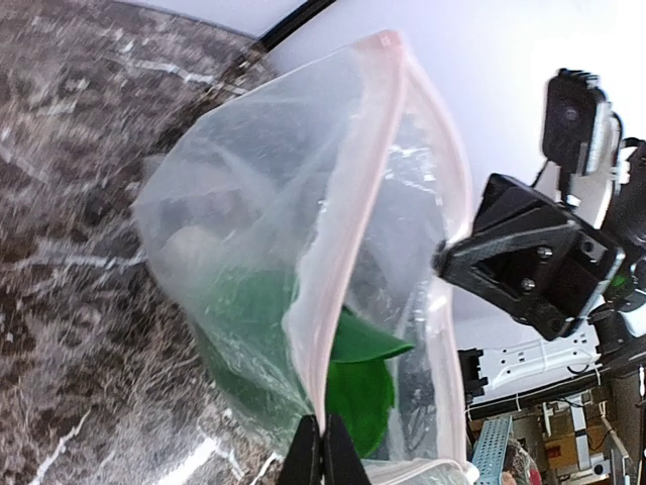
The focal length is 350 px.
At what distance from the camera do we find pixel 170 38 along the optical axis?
41.9cm

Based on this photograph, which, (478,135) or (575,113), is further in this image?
(478,135)

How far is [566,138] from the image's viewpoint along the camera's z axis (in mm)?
144

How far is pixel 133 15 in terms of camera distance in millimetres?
370

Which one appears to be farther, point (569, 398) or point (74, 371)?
point (569, 398)

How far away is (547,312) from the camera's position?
0.165m

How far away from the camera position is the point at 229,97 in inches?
19.11

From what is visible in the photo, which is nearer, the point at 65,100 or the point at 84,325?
the point at 84,325

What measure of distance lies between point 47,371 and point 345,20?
0.780m

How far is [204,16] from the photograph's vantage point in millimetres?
527

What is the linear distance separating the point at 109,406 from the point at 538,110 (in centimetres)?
74.7

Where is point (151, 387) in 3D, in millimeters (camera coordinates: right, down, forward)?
(-131, 116, 243)

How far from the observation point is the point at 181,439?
0.242 metres

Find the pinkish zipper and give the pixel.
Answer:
(343, 253)

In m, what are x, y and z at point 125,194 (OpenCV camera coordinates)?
(-0.177, -0.046, 0.291)

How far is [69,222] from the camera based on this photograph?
0.235 m

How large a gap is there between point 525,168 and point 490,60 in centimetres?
21.7

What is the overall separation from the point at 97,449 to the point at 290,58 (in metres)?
0.799
